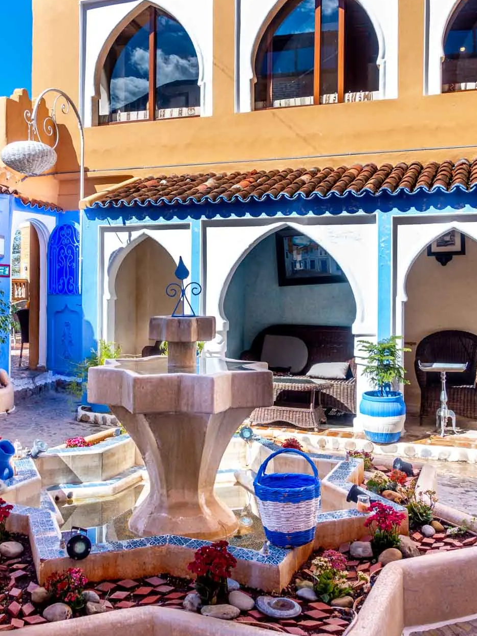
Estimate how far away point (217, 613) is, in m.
3.221
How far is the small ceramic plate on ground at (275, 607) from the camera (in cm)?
336.9
